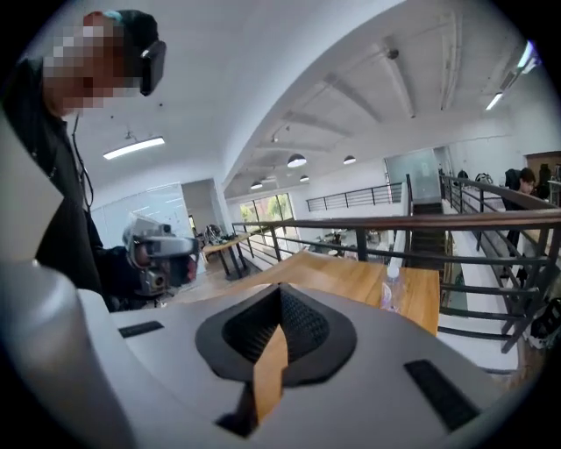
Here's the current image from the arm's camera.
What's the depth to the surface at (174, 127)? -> The surface at (174, 127) sits about 187.2 centimeters away.
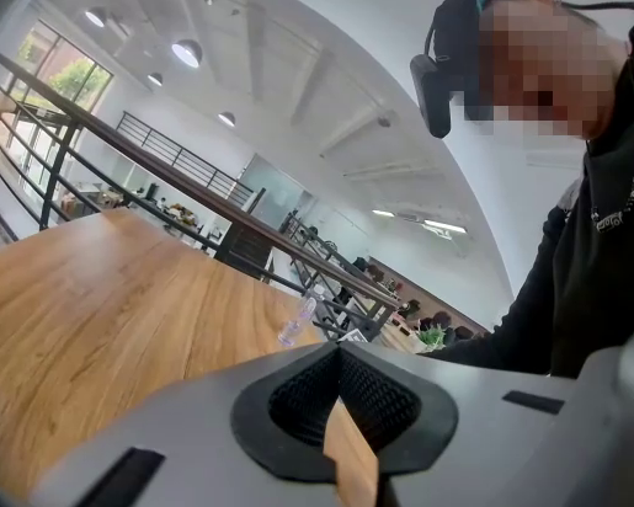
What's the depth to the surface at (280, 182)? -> The surface at (280, 182) sits about 619.4 centimeters away.
